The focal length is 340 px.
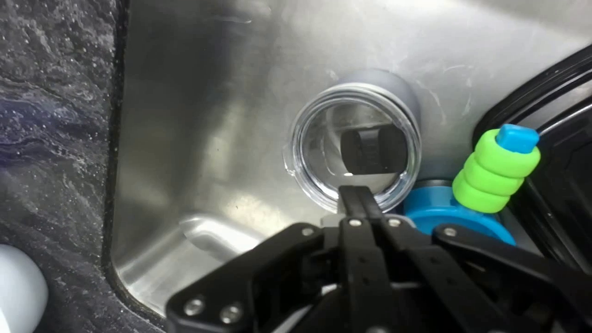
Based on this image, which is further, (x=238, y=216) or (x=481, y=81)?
(x=238, y=216)

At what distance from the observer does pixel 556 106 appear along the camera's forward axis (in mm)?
256

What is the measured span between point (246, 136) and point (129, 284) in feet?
0.616

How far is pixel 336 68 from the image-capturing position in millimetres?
322

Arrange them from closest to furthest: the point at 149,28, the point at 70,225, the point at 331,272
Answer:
the point at 331,272
the point at 149,28
the point at 70,225

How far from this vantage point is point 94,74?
0.238 metres

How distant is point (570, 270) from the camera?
0.331 feet

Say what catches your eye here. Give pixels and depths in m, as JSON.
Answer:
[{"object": "green handle", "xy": [496, 168], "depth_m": 0.215}, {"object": "blue cup", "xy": [444, 208], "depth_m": 0.251}]

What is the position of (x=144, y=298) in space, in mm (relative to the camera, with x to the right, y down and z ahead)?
(-147, 127, 331)

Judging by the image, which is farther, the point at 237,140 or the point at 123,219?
the point at 237,140

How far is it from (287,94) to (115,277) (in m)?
0.245

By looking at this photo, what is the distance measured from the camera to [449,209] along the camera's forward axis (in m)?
0.249

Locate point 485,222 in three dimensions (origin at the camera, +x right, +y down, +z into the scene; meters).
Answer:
(0.134, 0.039, 0.240)

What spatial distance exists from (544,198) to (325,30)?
0.225 meters

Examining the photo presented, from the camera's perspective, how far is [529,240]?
28.1cm

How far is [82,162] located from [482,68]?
1.104ft

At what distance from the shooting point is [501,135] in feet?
0.688

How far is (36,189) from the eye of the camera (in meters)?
0.308
